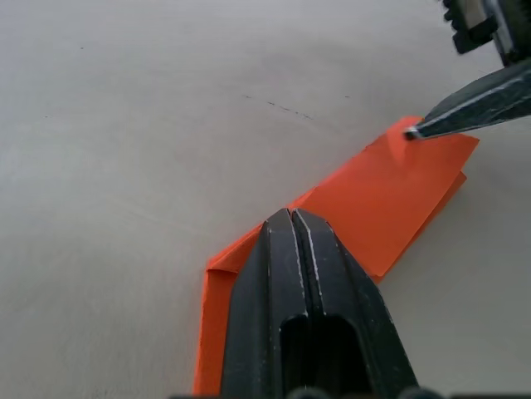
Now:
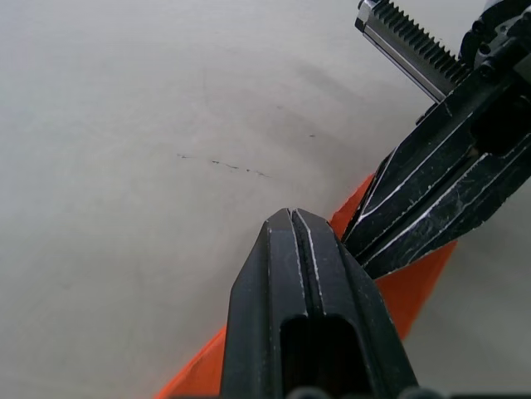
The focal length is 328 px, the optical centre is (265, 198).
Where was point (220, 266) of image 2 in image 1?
[258, 157]
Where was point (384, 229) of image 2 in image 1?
moved
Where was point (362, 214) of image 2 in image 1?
moved
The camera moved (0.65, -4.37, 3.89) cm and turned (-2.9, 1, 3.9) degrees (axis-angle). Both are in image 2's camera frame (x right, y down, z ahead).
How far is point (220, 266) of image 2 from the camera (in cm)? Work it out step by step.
Match in image 1: (258, 157)
Lens distortion: small
With the camera's turn undone = (258, 157) rotated by (2.9, -1, -3.9) degrees = (249, 141)
Disparity in y = 141 - 266 = -125 px
Pixels from centre = 141 - 198 = -57 px
Depth = (focal length * move down - pixels from centre * move ahead) / disparity = (328 * (-4.37) - (-57) * 3.89) / (-125) = (-1433.36 - (-221.73)) / (-125) = -1211.63 / (-125) = 9.7 cm
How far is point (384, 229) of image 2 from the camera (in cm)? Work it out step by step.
Match in image 1: it moved, so can't triangulate
Estimated depth ~ 8.8 cm
